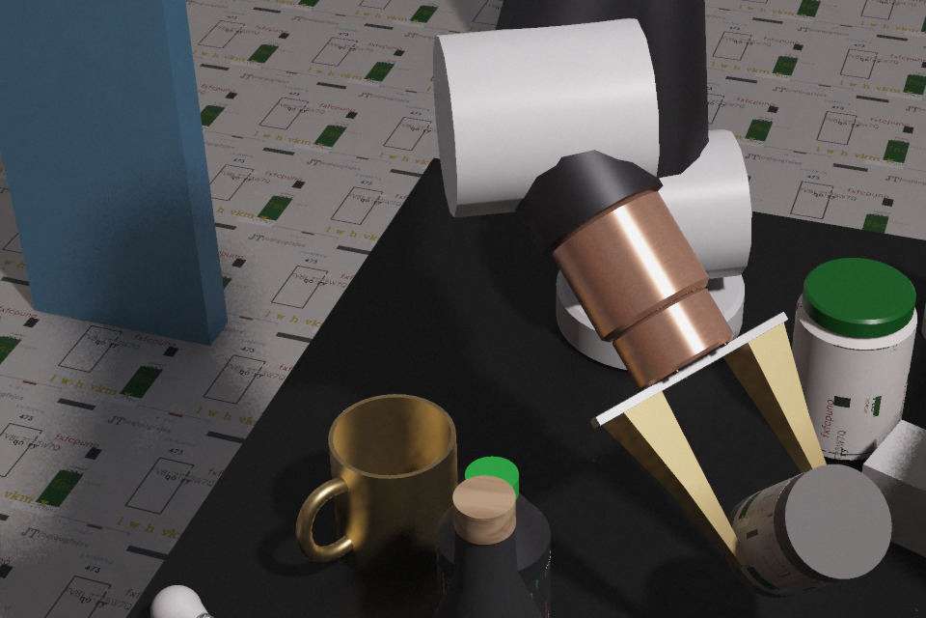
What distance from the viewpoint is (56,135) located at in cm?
247.6

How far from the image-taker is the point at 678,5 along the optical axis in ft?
3.909

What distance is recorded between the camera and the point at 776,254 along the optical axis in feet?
4.566

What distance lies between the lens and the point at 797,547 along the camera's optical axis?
92.9 centimetres

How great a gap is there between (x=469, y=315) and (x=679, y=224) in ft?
0.645

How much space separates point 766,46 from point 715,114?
0.886 feet

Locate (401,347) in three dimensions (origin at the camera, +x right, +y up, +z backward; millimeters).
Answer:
(-45, -28, -1309)

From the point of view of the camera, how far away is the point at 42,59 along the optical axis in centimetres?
240.2

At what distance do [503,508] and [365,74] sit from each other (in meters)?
2.489

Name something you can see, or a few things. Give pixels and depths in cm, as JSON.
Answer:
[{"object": "mug", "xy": [386, 506], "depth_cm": 107.9}, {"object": "bottle", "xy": [810, 531], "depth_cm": 93.3}]

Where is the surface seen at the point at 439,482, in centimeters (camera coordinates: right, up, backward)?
(-1.4, -10.6, -108.3)

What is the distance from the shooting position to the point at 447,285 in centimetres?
137.0

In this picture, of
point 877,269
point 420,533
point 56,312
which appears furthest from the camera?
point 56,312

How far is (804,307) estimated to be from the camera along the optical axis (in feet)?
3.789

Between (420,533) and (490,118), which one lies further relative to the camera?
(420,533)

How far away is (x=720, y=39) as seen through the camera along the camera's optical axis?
3336 millimetres

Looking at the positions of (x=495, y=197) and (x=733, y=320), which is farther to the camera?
(x=733, y=320)

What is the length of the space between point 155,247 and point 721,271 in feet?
4.679
